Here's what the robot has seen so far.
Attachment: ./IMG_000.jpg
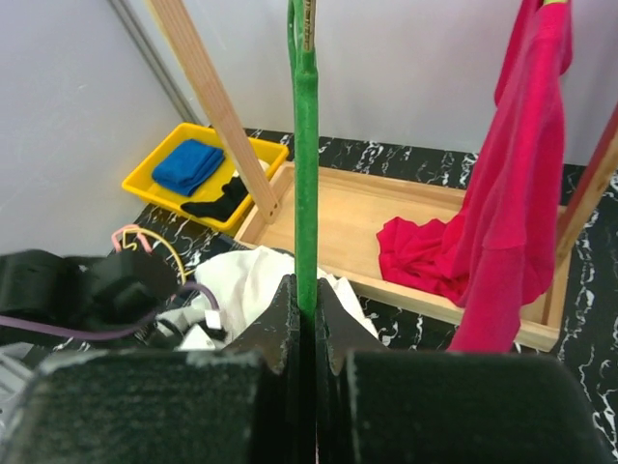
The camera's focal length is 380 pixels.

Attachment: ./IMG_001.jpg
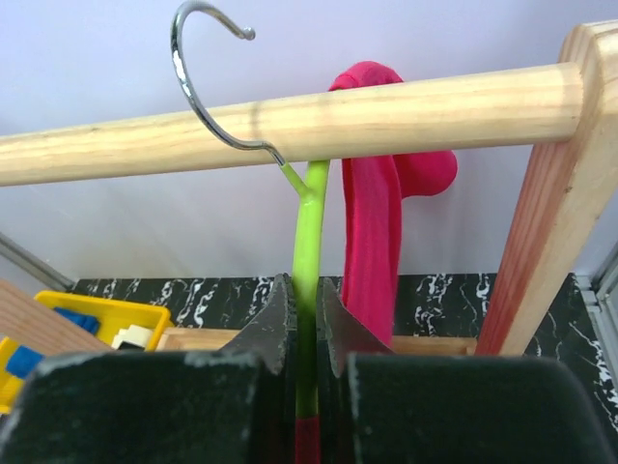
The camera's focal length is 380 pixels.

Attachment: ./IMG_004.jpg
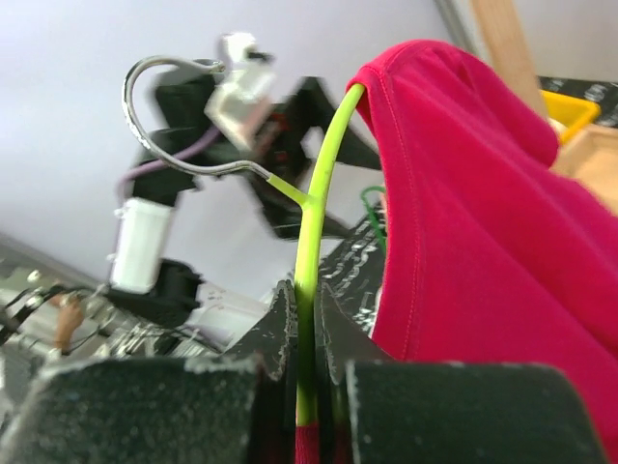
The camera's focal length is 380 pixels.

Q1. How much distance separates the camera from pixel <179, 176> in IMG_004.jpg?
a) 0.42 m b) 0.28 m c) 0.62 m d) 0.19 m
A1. a

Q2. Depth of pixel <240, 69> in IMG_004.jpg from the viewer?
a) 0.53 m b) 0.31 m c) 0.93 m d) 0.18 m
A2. b

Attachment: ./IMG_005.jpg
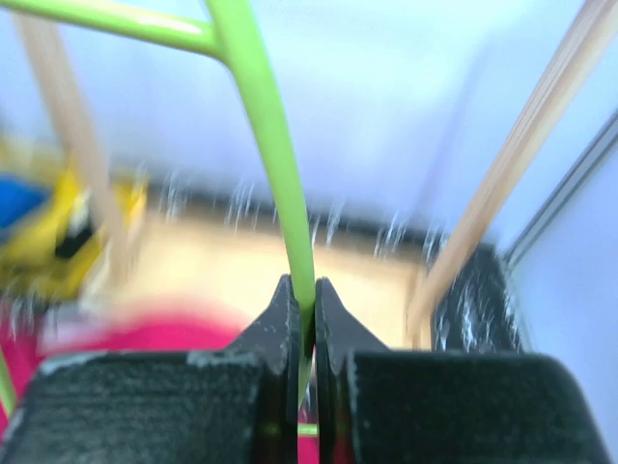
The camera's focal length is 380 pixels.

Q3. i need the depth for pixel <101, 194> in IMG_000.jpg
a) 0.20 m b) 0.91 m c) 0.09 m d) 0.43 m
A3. b

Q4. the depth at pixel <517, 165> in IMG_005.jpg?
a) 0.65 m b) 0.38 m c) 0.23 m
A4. b

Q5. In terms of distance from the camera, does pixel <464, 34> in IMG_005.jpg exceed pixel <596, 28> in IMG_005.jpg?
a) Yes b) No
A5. a

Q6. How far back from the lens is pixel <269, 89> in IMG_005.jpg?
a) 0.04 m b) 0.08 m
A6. b

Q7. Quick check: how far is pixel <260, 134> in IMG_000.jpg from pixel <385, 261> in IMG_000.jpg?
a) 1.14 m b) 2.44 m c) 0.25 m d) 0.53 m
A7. d

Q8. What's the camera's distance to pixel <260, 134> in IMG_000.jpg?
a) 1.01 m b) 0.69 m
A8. a

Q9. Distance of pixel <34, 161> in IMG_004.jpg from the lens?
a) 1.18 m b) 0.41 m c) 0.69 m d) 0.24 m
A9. c

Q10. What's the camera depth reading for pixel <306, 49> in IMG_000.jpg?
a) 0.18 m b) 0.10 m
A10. b

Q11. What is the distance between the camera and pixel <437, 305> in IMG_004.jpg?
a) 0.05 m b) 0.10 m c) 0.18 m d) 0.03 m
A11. c

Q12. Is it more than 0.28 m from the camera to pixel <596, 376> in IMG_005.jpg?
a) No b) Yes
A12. b

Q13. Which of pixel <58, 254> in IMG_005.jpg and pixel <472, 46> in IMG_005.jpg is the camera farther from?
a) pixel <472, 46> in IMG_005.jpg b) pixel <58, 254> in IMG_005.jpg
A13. b

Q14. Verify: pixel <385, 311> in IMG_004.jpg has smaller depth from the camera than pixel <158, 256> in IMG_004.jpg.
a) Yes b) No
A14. a

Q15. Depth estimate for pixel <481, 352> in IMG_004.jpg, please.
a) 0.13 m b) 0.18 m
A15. b

